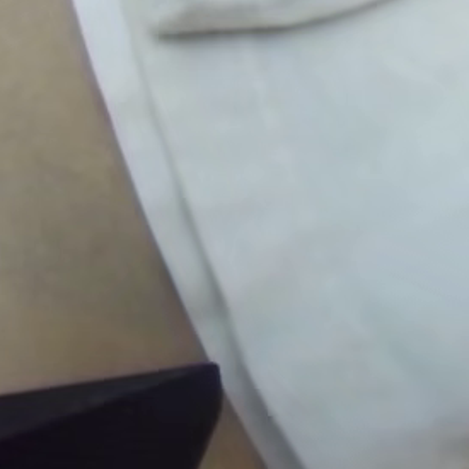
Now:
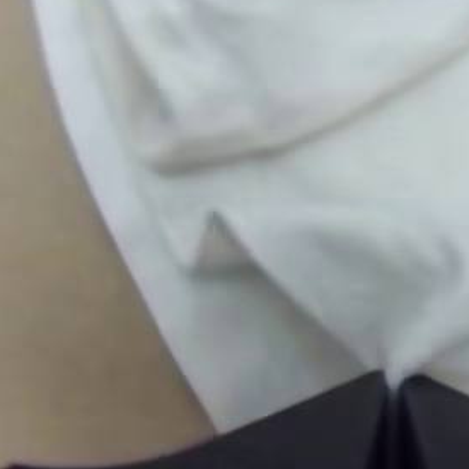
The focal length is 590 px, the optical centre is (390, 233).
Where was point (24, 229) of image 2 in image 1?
[21, 100]
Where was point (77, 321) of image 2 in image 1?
[65, 196]
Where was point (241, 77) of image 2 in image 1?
out of view
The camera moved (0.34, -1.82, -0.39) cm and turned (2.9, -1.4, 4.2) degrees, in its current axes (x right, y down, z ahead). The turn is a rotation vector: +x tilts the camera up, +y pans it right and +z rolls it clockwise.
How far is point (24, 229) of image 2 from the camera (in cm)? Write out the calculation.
In image 1: (21, 100)
Lens distortion: too large to triangulate
Depth ≈ 12.5 cm
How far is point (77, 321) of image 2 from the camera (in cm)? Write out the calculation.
In image 1: (65, 196)
Lens distortion: too large to triangulate
Depth ≈ 12.6 cm
